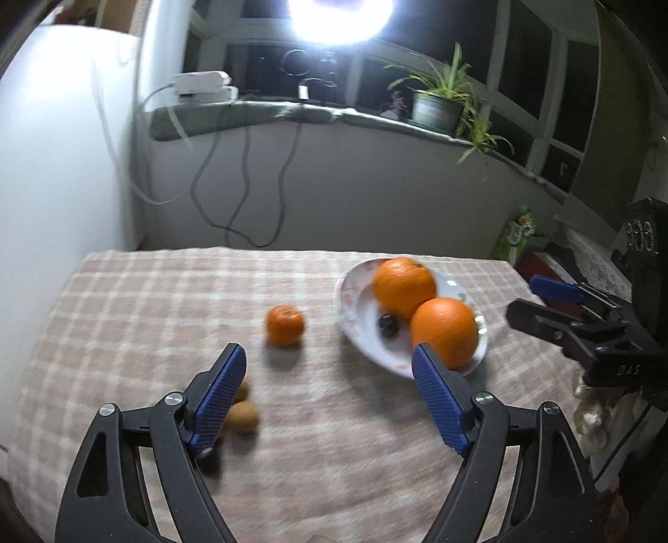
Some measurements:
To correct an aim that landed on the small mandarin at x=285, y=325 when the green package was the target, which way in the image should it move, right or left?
Right
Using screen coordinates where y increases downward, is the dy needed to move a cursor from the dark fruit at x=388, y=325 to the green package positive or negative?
Negative
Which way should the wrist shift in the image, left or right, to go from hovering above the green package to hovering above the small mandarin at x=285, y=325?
Left
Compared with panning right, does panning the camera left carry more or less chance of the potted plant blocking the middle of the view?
Less
